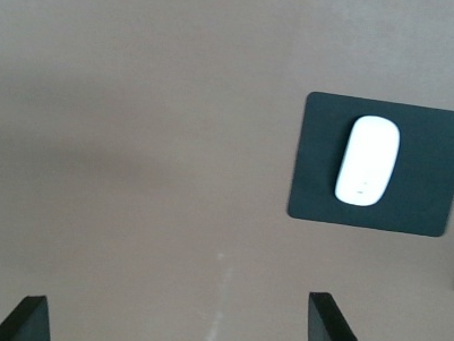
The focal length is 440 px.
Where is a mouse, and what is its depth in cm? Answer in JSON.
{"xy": [371, 148], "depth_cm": 52.0}
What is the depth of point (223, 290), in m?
0.585
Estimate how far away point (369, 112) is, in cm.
53.2
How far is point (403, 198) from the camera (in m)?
0.553
